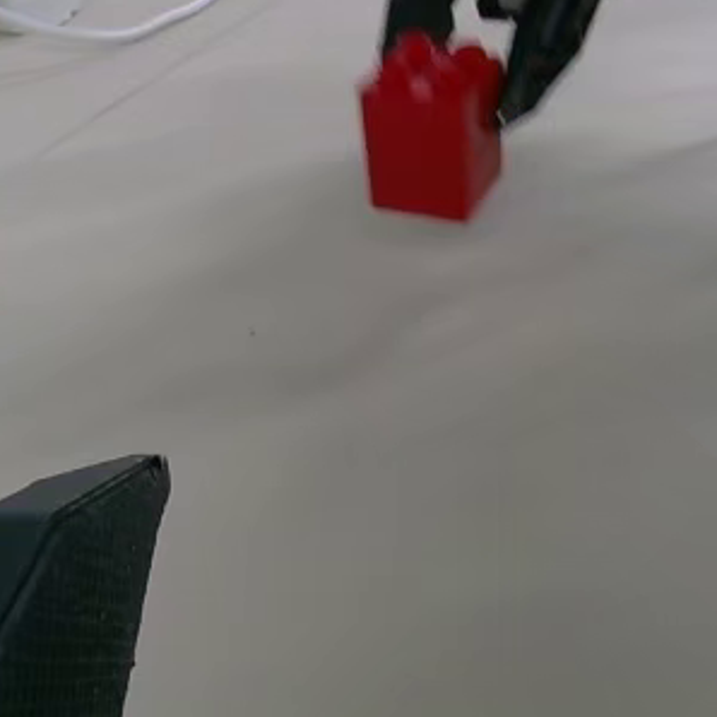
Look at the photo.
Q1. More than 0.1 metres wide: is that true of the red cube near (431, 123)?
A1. no

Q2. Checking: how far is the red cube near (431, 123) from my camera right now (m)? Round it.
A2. 0.33 metres

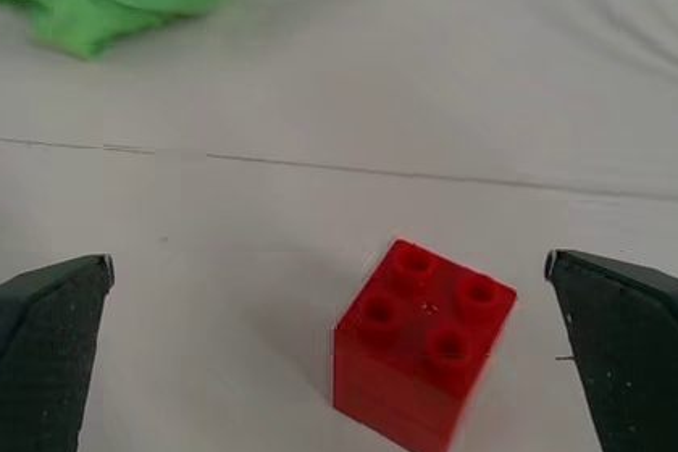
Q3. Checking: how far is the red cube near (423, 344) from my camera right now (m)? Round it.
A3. 0.14 metres

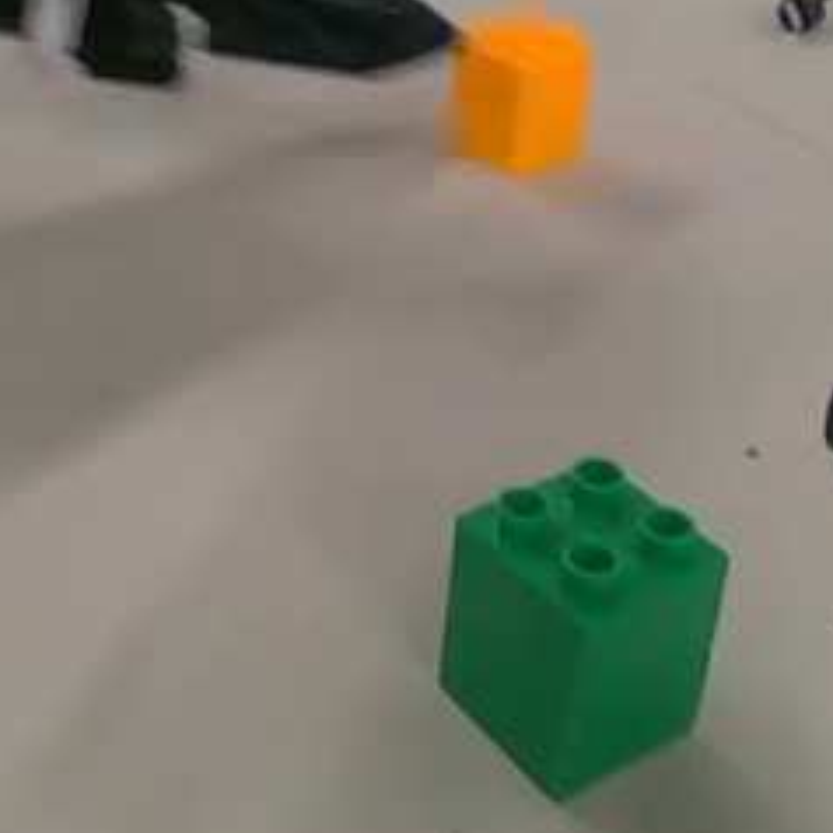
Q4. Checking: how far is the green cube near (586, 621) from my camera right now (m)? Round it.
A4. 0.20 metres

